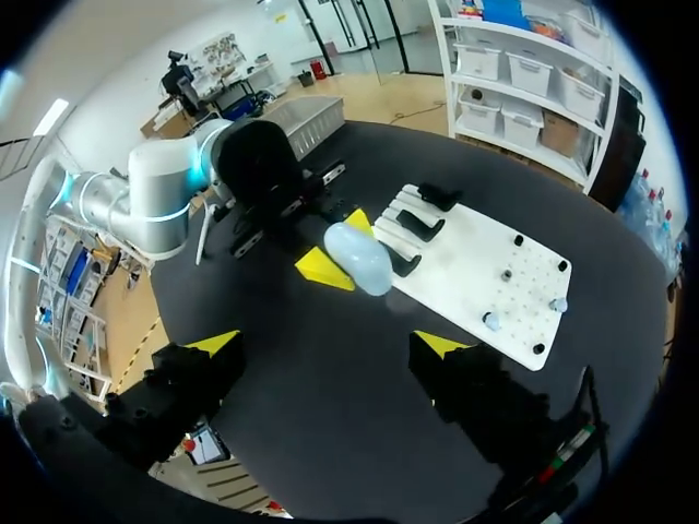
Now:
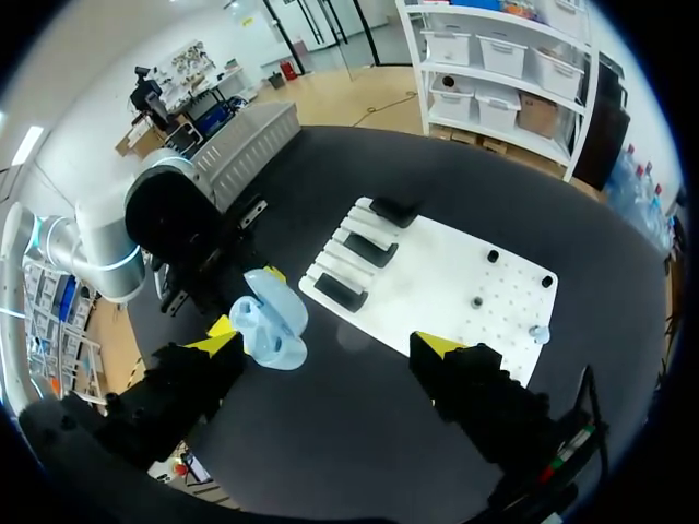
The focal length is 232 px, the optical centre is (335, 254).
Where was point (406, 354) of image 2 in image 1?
[448, 316]
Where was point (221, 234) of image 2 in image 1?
[305, 186]
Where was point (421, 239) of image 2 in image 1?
[460, 222]
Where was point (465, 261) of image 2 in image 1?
[496, 242]
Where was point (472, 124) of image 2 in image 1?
[496, 138]
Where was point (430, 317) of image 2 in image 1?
[467, 285]
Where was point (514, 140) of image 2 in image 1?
[536, 156]
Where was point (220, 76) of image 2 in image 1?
[250, 70]
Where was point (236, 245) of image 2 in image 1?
[318, 198]
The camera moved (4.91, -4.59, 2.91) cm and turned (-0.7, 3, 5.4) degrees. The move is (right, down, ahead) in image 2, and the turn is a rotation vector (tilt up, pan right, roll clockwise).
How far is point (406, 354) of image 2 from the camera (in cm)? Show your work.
Match in image 1: (448, 316)
Lens distortion: too large to triangulate
Depth ≈ 21.0 cm
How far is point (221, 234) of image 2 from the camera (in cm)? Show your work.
Match in image 1: (305, 186)
Lens distortion: too large to triangulate
Depth ≈ 17.0 cm
